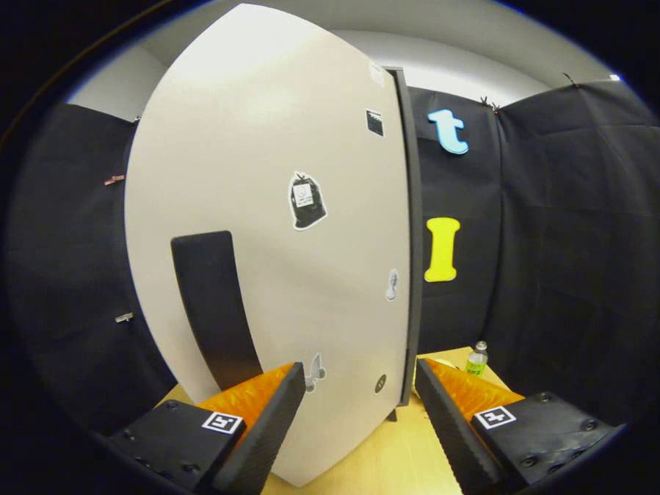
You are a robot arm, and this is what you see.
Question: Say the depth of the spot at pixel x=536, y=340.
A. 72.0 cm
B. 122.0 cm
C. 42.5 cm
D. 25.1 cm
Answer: A.

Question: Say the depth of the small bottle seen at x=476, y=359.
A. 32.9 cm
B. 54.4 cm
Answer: B.

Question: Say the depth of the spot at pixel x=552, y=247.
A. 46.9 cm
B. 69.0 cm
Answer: B.

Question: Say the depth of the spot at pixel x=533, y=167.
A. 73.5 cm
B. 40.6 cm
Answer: A.

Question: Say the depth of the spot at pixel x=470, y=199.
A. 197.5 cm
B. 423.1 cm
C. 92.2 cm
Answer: C.

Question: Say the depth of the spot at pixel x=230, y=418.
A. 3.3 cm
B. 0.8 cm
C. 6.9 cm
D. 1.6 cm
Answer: C.

